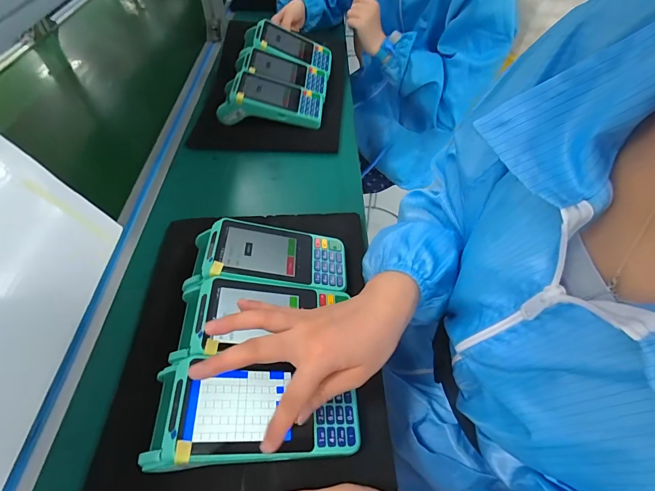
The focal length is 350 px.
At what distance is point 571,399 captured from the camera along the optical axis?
0.670 feet

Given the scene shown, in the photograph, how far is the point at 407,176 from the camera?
0.933 m

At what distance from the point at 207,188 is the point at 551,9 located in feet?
4.388

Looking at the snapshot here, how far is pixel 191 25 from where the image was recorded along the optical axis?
4.516 feet

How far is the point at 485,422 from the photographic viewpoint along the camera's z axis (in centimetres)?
28.0

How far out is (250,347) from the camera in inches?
10.57

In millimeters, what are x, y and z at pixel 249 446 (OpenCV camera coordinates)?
(-58, 149, 262)

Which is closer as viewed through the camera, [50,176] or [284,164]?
[50,176]

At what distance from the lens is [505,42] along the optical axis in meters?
0.621

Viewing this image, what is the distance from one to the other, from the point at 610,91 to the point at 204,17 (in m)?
1.603

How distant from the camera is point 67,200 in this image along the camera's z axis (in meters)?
0.411

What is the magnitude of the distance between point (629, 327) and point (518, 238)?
95 mm

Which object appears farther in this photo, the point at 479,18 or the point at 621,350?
the point at 479,18

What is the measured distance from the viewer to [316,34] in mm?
812

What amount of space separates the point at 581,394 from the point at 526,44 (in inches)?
56.15

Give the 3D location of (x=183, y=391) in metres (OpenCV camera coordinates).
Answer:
(-0.109, 0.111, 0.269)

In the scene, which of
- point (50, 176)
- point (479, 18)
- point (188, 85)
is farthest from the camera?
point (188, 85)

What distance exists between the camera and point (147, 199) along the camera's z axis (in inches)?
19.73

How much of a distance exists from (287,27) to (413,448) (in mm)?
761

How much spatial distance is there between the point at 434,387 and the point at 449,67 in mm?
576

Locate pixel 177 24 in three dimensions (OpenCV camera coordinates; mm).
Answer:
(-566, -834, 1333)

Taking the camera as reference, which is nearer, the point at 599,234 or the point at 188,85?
the point at 599,234

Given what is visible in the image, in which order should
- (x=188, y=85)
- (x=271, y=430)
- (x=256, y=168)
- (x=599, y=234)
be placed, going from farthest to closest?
(x=188, y=85) > (x=256, y=168) > (x=271, y=430) > (x=599, y=234)
